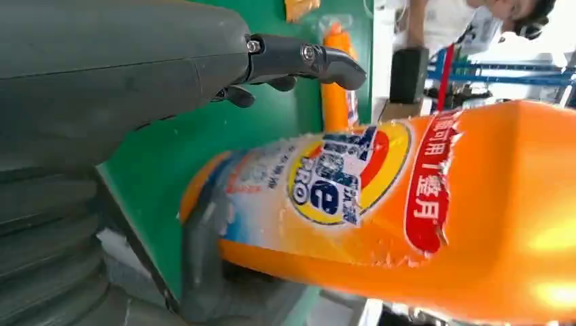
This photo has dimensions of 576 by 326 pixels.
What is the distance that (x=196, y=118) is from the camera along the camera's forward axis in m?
0.348

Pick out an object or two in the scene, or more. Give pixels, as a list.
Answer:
- labelled bottle (380,204)
